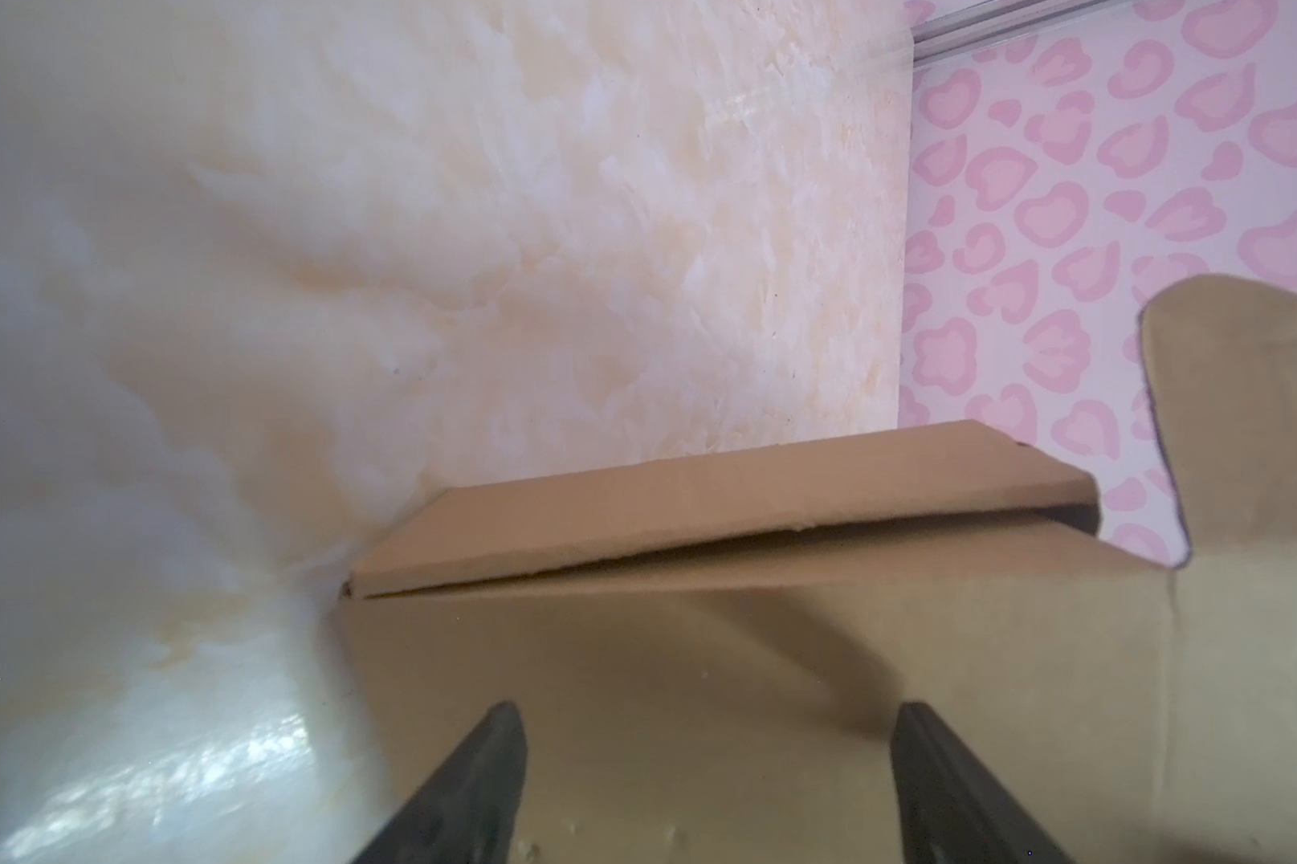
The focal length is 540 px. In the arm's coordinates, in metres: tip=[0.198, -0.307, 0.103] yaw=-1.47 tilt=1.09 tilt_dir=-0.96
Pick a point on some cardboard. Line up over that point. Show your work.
Cardboard: at (670, 634)
Where the gripper would land: (636, 715)
Error right in the picture ≈ 0.002 m
Error up in the picture ≈ 0.015 m
Picture right, in the arm's axes = (cos(yaw), sin(yaw)) = (cos(-1.47), sin(-1.47)) = (0.101, -0.995)
Picture up, in the arm's axes = (-sin(yaw), cos(yaw)) = (0.995, 0.101)
Move = error right * picture right + error up * picture up = 0.002 * (0.101, -0.995) + 0.015 * (0.995, 0.101) = (0.015, 0.000) m
Goal = tip + move = (0.198, -0.307) + (0.015, 0.000) = (0.213, -0.307) m
Distance to move = sqrt(0.015^2 + 0.000^2) = 0.015 m
Lined up before the move (within 0.02 m)? 0.015 < 0.02, so yes
